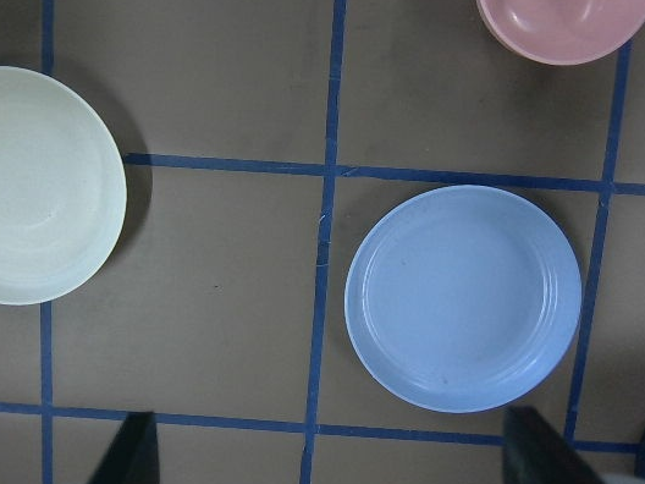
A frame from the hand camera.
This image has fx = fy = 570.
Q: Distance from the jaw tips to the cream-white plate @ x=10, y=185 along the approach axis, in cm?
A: roughly 33.1 centimeters
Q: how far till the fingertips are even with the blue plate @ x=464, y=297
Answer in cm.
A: roughly 33.9 centimeters
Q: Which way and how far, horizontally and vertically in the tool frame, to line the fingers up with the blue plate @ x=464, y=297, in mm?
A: right by 144 millimeters, down by 47 millimeters
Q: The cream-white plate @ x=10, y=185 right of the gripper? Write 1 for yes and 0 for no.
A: 0
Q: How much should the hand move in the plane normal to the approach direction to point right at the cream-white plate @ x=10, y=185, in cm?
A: left by 25.1 centimeters, up by 5.3 centimeters
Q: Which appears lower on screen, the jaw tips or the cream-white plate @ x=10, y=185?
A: the jaw tips
